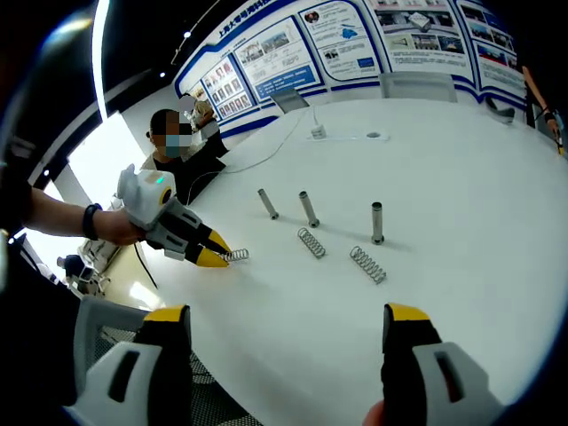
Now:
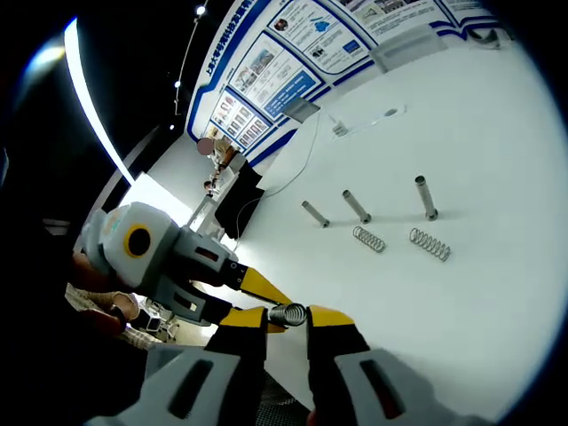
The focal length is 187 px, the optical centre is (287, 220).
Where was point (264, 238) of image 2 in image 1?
[212, 212]
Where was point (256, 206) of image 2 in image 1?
[213, 179]
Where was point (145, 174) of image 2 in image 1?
[119, 114]
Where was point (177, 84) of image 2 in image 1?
[186, 34]
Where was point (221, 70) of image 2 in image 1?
[233, 36]
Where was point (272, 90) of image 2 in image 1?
[271, 72]
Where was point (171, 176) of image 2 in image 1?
[143, 123]
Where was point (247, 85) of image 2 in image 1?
[249, 59]
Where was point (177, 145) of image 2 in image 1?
[159, 93]
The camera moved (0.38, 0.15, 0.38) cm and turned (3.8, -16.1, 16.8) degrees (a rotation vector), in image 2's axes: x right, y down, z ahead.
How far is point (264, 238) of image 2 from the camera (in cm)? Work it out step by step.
Same point in image 1: (212, 212)
Lens distortion: small
With the camera's turn undone = (212, 212) rotated by (-3.8, 16.1, -16.8) degrees = (270, 238)
Disparity in x = 270 − 264 = 6 px, too small to triangulate
Estimated depth ≈ 45.8 cm
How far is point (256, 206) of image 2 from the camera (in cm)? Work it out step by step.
Same point in image 1: (213, 179)
Lens distortion: too large to triangulate
Estimated depth ≈ 68.4 cm
